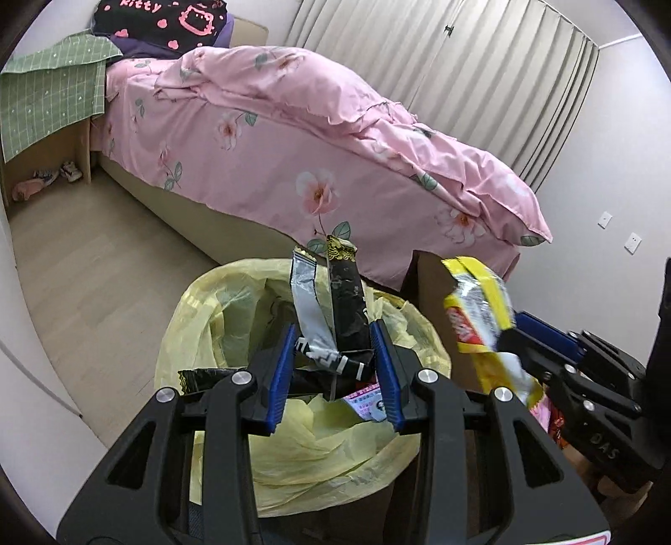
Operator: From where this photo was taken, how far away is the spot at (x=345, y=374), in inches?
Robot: Approx. 3.9 in.
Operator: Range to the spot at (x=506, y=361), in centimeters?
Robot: Approx. 12.0 cm.
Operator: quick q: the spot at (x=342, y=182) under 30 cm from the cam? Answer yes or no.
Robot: No.
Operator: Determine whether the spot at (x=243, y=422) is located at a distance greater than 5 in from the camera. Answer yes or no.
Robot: No.
